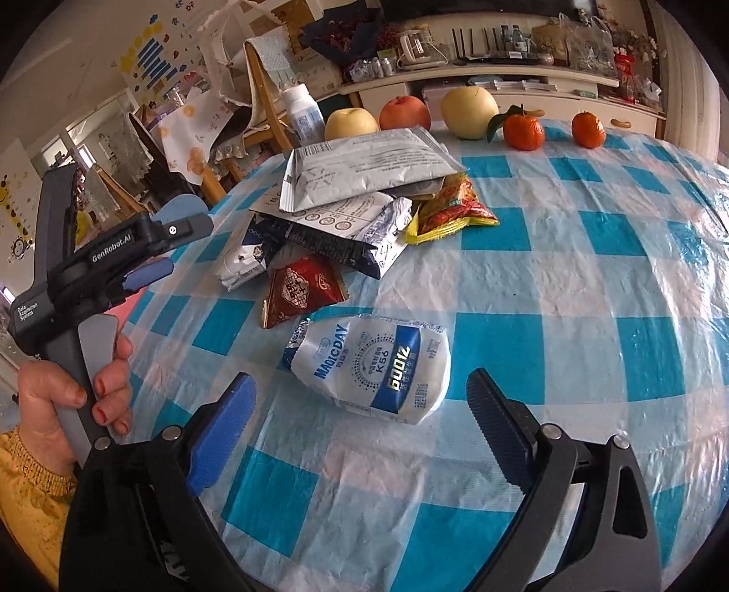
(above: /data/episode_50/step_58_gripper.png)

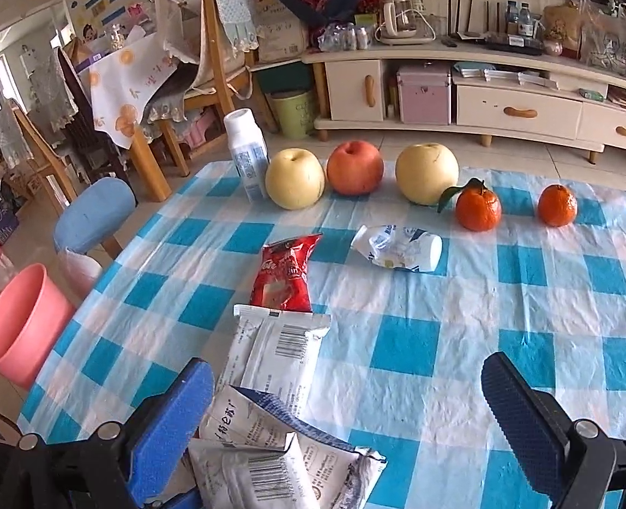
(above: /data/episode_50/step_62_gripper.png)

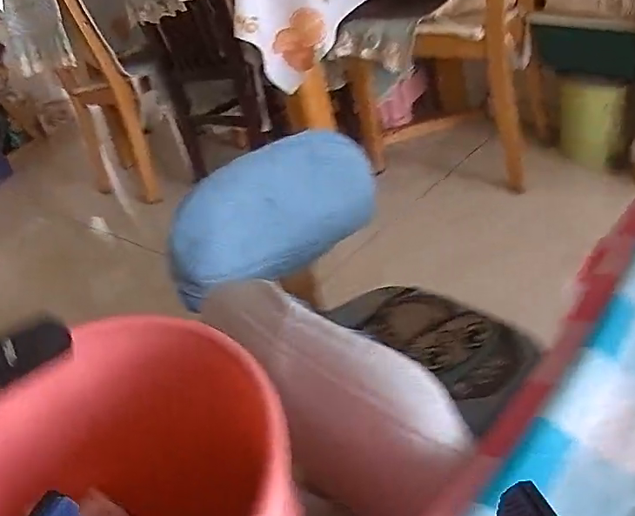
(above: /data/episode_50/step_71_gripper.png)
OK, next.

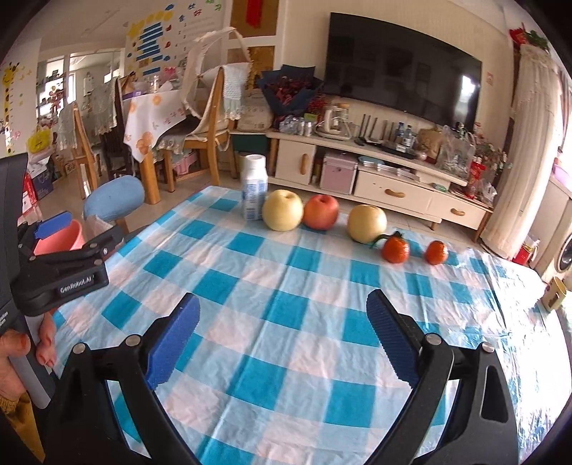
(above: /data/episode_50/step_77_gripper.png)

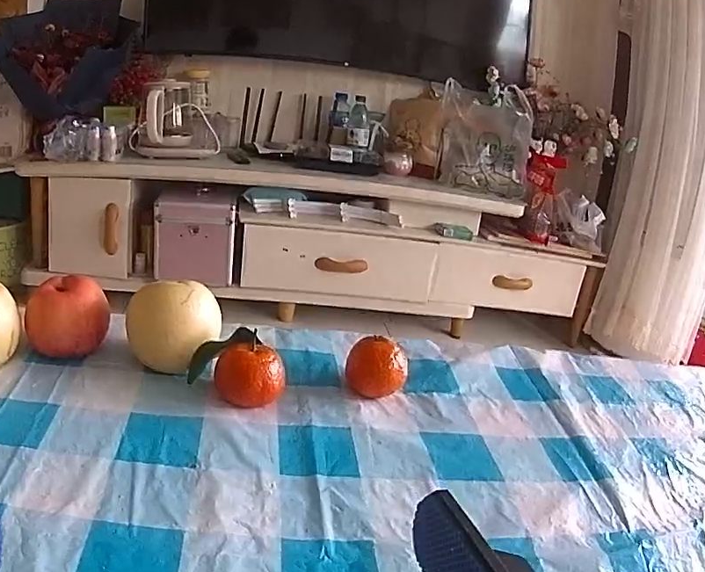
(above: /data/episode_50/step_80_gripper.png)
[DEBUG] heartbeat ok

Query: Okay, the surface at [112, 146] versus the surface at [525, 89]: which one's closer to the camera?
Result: the surface at [112, 146]
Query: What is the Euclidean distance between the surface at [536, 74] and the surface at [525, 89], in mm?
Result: 86 millimeters
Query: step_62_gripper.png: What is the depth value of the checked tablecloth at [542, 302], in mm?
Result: 269 millimeters
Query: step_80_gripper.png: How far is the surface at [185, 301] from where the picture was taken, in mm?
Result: 406 millimeters
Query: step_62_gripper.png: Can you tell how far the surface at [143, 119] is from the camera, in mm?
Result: 1398 millimeters
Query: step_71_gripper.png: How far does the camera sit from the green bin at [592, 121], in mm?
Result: 1279 millimeters
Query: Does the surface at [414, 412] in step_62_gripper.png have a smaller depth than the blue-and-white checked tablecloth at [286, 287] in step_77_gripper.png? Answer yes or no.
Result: yes
